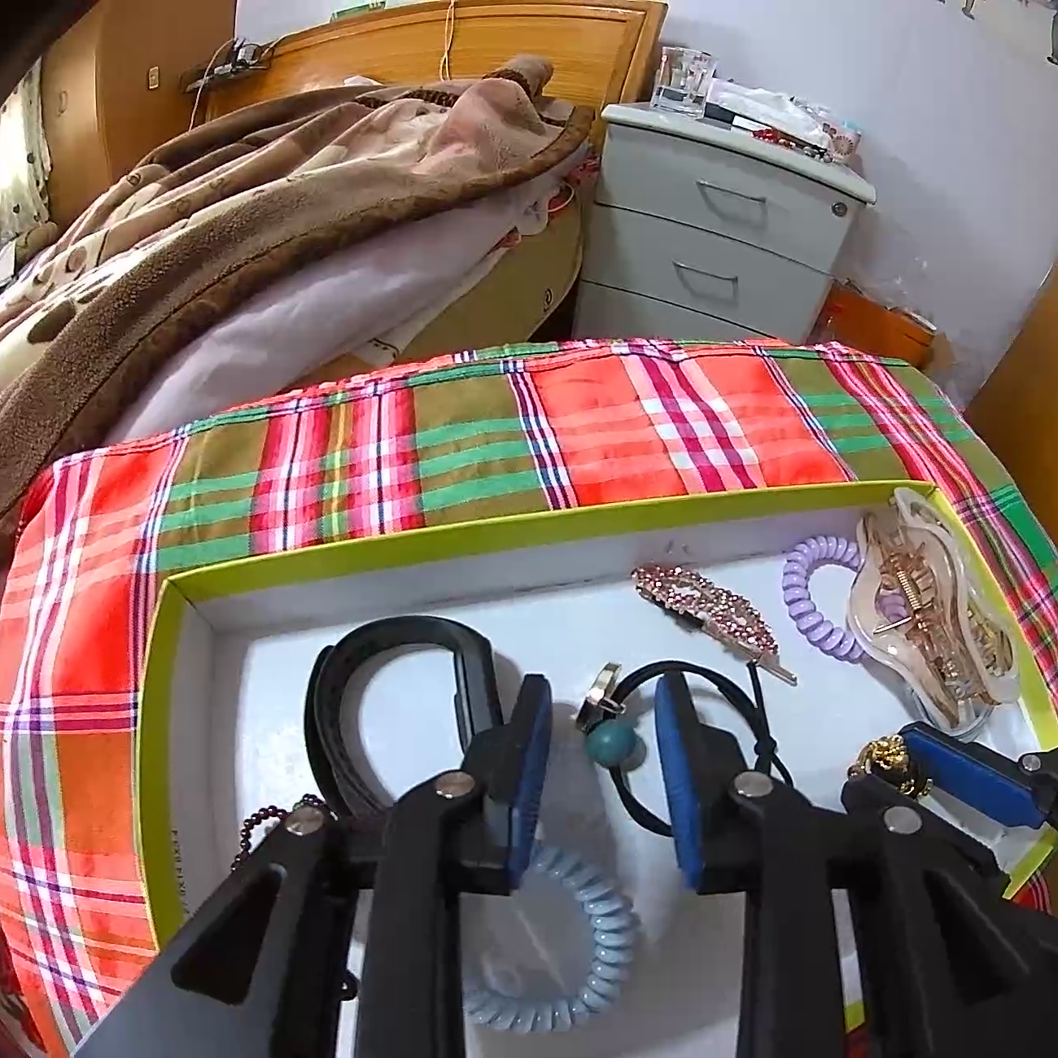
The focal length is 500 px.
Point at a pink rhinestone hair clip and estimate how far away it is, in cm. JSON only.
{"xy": [706, 611], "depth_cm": 15.5}
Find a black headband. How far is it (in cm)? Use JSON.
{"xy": [381, 676], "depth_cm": 13.1}
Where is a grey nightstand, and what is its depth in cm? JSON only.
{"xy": [714, 237], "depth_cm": 61.6}
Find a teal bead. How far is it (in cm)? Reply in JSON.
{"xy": [610, 743], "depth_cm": 12.2}
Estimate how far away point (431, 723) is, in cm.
12.6
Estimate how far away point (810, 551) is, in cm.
17.1
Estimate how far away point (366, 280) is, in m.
0.335
